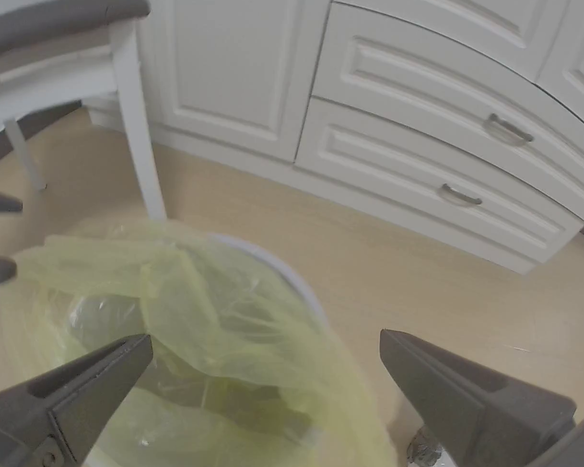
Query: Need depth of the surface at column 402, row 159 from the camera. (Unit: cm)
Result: 51.3 cm.
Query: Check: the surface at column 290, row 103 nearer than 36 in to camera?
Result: Yes.
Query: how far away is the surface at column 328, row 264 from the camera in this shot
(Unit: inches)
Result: 21.4 in.
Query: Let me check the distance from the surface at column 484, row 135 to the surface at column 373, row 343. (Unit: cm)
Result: 45.6 cm.
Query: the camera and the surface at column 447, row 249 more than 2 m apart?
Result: No.
